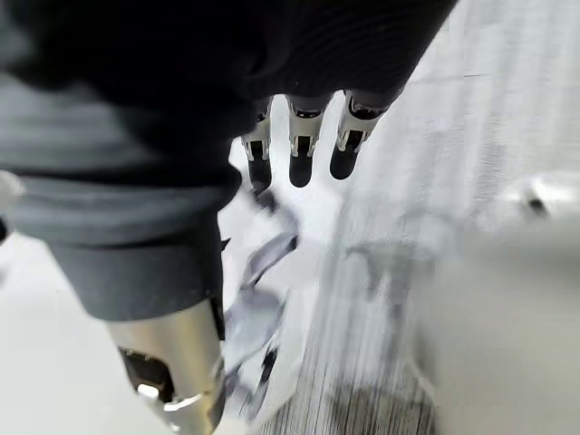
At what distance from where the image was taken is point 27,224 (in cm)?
4.8

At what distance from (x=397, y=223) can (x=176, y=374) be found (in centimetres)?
56.6

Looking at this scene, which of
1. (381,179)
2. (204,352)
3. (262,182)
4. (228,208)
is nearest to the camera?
(204,352)

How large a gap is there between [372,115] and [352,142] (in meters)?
0.030

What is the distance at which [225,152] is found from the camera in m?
0.055

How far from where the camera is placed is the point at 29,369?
16.1 centimetres

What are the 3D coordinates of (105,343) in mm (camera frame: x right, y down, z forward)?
(-125, 81, 196)

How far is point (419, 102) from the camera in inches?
21.78

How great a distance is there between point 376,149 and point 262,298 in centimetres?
42.4

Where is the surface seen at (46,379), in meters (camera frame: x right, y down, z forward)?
(-0.145, 0.092, 0.169)

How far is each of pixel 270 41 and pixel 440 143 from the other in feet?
1.925

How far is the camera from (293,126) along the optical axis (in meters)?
0.138

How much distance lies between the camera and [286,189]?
0.352m

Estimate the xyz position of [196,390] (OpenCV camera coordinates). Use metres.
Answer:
(-0.023, 0.043, 0.074)

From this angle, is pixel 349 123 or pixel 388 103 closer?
pixel 388 103

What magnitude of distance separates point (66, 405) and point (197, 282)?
203 mm

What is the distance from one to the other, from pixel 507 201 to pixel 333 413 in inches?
20.94

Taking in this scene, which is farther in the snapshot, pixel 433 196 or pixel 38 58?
pixel 433 196

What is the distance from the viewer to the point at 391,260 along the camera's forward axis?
1.829 feet

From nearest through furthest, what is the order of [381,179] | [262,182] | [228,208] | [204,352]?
[204,352], [262,182], [228,208], [381,179]

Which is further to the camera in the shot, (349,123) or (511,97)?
(511,97)

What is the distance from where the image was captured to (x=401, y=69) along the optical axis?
6.4 centimetres

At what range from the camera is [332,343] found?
607 millimetres
